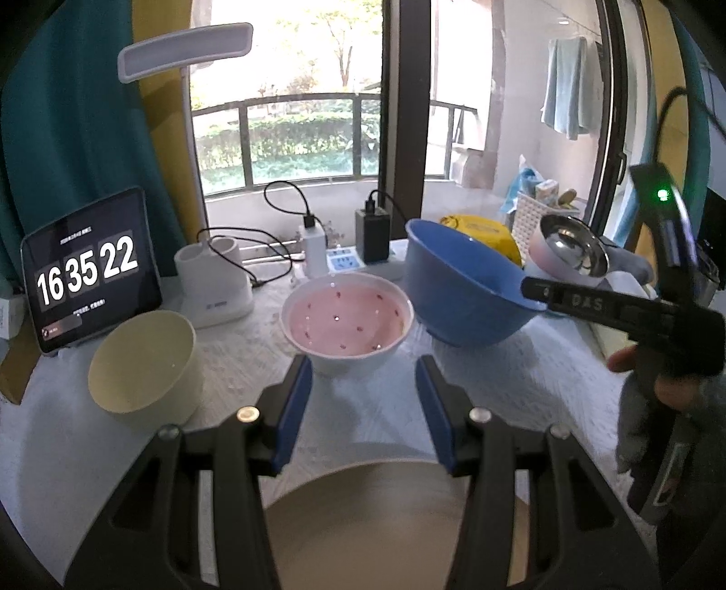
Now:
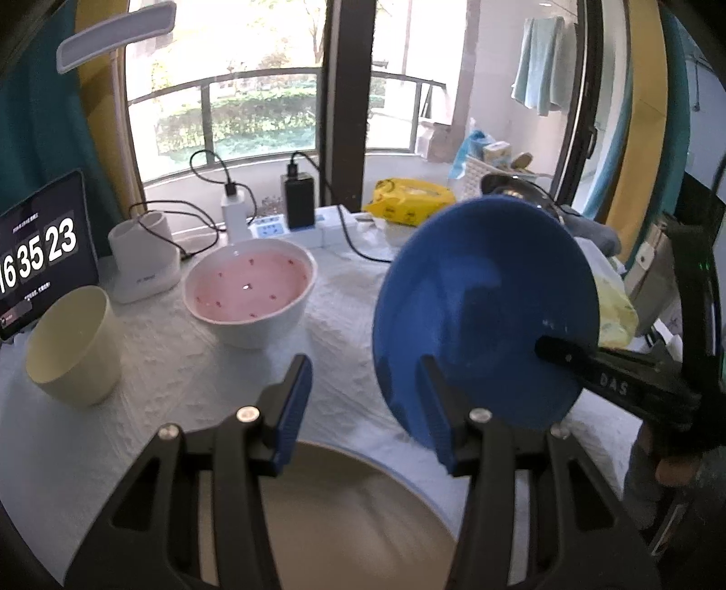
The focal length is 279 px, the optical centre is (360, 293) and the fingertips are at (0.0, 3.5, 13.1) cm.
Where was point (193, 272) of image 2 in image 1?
[287, 303]
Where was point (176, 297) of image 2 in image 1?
[253, 325]
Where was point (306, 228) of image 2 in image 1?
[382, 262]
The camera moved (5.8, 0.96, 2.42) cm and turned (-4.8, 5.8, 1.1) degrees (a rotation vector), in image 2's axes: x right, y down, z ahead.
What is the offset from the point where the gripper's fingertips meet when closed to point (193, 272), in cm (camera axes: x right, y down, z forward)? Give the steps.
Same point in image 1: (287, 303)
Lens distortion: too large to triangulate
Depth: about 22.0 cm
Right of the camera: about -15.1 cm
Down from the camera: about -1.9 cm
From the fingertips = (right, down, depth) - fingertips = (-15.1, -1.9, 22.0) - (0.0, 3.5, 13.1) = (-15.1, -5.4, 8.9) cm
If I closed now, would that point be between the fingertips? no
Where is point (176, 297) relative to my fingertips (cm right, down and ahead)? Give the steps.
Same point in image 1: (253, 325)
Lens distortion: too large to triangulate
Depth: about 27.0 cm
Right of the camera: about -21.1 cm
Down from the camera: about 0.4 cm
From the fingertips = (right, down, depth) - fingertips = (-21.1, 0.4, 27.0) - (0.0, 3.5, 13.1) = (-21.1, -3.1, 13.9) cm
If I closed now, would that point be between the fingertips? no
